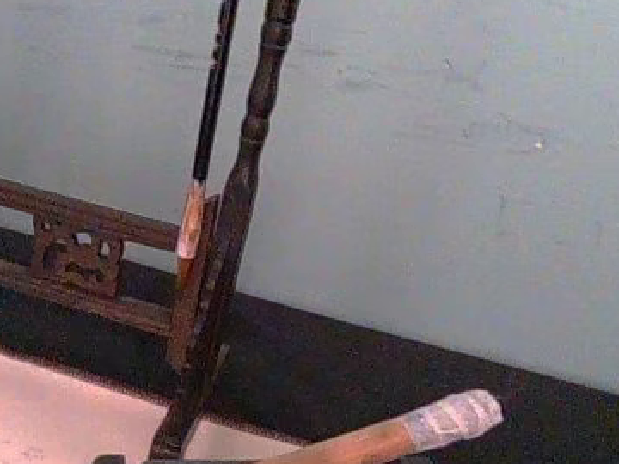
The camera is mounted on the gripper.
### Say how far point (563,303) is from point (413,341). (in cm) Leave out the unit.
10.4

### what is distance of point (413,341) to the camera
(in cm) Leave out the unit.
49.9

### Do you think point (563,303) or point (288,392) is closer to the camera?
point (288,392)

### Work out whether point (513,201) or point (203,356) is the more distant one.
point (513,201)

